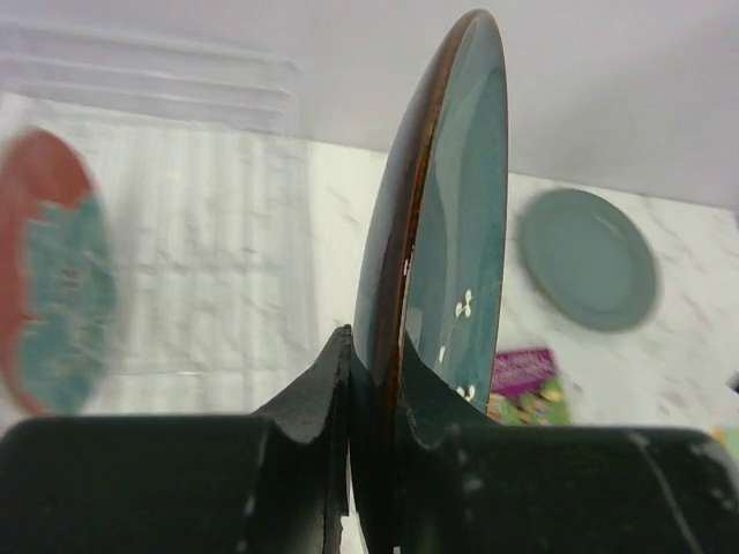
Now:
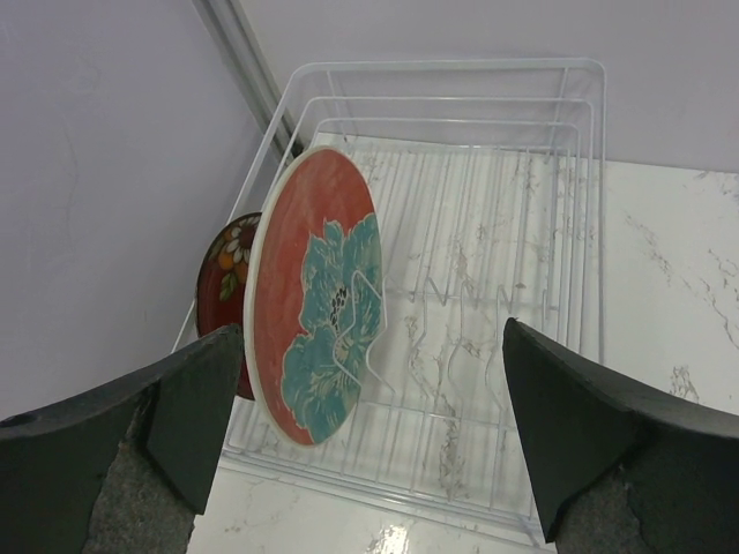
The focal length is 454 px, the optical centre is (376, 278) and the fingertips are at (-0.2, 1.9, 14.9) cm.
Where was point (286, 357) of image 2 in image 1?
[16, 345]
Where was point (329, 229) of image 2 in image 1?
[48, 211]
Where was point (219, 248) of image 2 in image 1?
out of view
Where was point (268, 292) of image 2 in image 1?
out of view
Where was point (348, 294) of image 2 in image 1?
[79, 275]
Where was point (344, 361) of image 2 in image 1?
[84, 342]
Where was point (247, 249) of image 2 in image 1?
out of view
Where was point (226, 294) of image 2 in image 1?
out of view
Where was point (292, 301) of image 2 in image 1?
[15, 289]
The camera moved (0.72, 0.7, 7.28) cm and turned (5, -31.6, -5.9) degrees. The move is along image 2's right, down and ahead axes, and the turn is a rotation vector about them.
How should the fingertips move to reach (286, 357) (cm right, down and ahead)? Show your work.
Same point in image 1: (16, 345)
Lens distortion: small, but there's too little parallax to triangulate reliably
Estimated depth ≈ 30.9 cm
Right of the camera = (x - centre x) * depth / focal length = (286 - 376) * 30.9 / 454 = -6.1 cm
Down from the camera = (y - centre y) * depth / focal length = (357 - 278) * 30.9 / 454 = 5.4 cm
From the fingertips = (right, down, depth) - fingertips = (-6.1, 5.4, 30.9) - (-0.2, 1.9, 14.9) = (-5.9, 3.5, 16.0) cm
Is that point where the fingertips would close? no
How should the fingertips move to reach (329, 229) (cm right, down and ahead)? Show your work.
Same point in image 1: (48, 211)
Lens distortion: small, but there's too little parallax to triangulate reliably
Estimated depth ≈ 36.4 cm
Right of the camera = (x - centre x) * depth / focal length = (329 - 376) * 36.4 / 454 = -3.8 cm
Down from the camera = (y - centre y) * depth / focal length = (229 - 278) * 36.4 / 454 = -3.9 cm
From the fingertips = (right, down, depth) - fingertips = (-3.8, -3.9, 36.4) - (-0.2, 1.9, 14.9) = (-3.6, -5.8, 21.5) cm
Is that point where the fingertips would close? no
